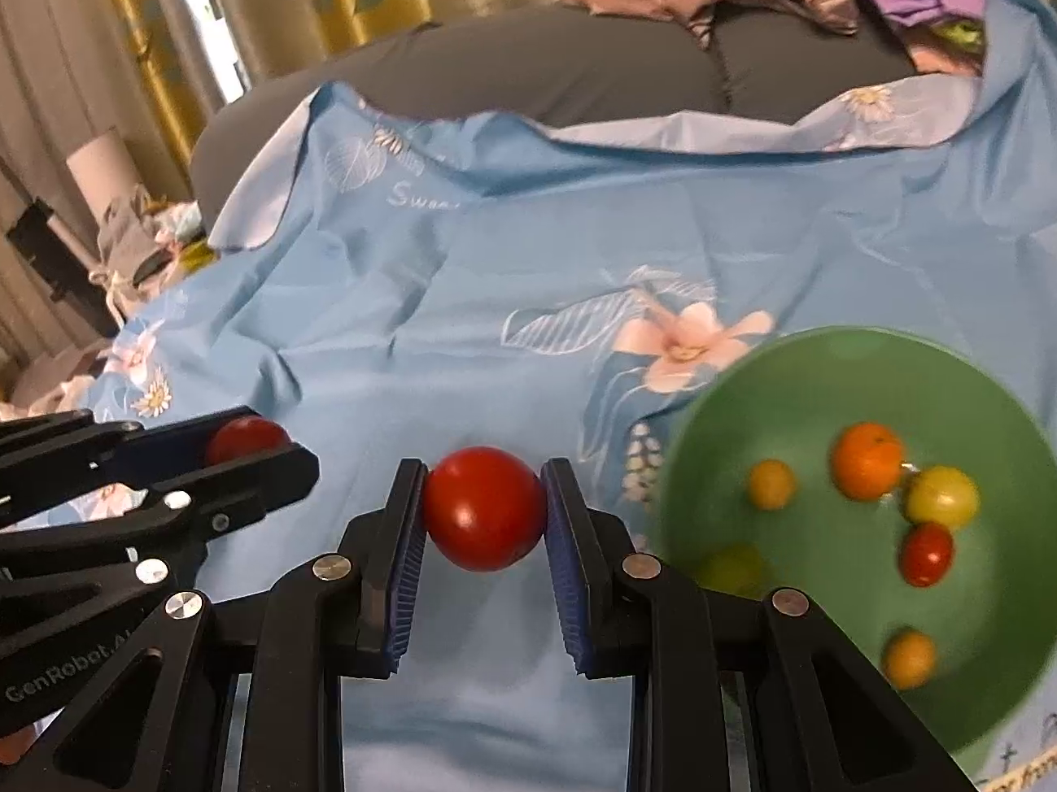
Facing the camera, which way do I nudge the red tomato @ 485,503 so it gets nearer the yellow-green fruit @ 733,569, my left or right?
left
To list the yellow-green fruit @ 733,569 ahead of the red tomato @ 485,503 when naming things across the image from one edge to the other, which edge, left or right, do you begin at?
right
